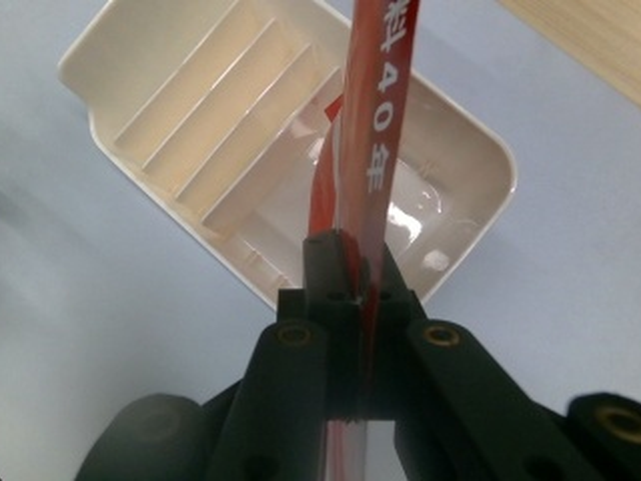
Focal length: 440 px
From where the picture was taken, pixel column 259, row 43 is about 26.5 cm away.
Measured from the camera, the closer of the tray at column 181, row 121 and pixel column 443, row 393 is pixel column 443, row 393.
Ranking pixel column 261, row 231 and pixel column 351, row 363 by depth, the farther comes out as pixel column 261, row 231.
The scene depth at pixel column 559, row 253 is 31.1 cm.
